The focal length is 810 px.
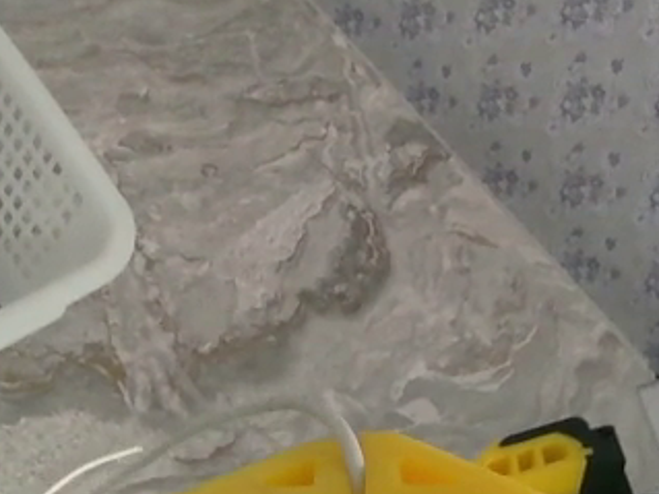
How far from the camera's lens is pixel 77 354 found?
492 millimetres

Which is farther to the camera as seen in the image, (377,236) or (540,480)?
(377,236)

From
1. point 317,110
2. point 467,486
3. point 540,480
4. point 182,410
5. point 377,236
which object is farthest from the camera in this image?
point 317,110

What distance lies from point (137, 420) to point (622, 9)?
503mm

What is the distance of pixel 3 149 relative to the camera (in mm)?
463

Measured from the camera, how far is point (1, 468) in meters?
0.440

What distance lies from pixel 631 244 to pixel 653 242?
0.022 m

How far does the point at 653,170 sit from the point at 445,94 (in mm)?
217

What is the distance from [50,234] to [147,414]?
0.122 metres

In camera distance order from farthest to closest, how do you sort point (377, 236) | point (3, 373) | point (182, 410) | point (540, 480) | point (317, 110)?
point (317, 110)
point (377, 236)
point (182, 410)
point (3, 373)
point (540, 480)

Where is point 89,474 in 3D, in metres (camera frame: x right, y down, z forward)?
(-0.132, 0.125, 0.460)

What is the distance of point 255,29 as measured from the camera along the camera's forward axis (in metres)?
0.721

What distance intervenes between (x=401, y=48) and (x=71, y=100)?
365 mm

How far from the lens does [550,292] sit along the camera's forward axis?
0.715 meters

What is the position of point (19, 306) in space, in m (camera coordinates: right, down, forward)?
(-0.143, 0.027, 0.378)

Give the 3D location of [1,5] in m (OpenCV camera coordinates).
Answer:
(-0.249, -0.184, 0.604)

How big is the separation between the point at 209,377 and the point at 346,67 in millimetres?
350

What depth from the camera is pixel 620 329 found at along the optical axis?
2.636 ft

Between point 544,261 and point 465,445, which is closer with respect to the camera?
point 465,445

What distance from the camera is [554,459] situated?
346mm

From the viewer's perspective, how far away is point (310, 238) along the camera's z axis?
62.2 centimetres

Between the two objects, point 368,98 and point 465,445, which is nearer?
point 465,445

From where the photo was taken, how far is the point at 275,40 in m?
0.727
